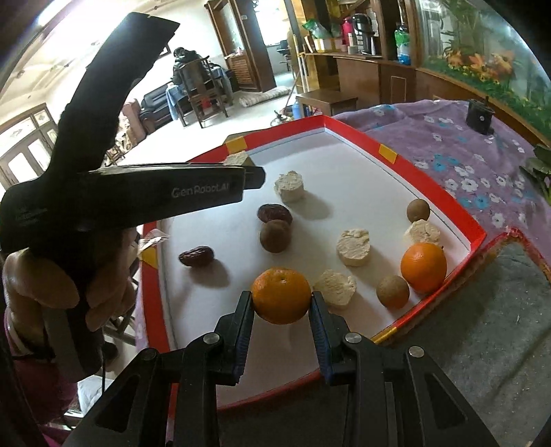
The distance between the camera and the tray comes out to 14.6 cm.
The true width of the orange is 3.2 cm.
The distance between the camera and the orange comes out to 10.5 cm.
